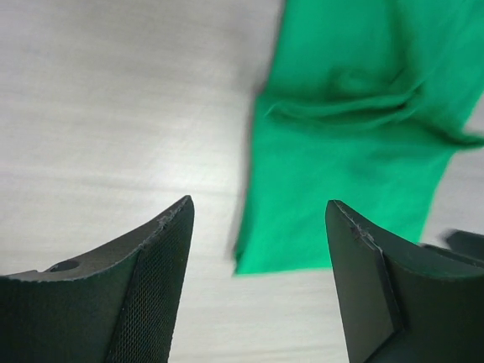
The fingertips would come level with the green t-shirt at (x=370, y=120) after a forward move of 12 centimetres.
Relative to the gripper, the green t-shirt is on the right.
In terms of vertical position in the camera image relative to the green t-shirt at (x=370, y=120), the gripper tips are further down.
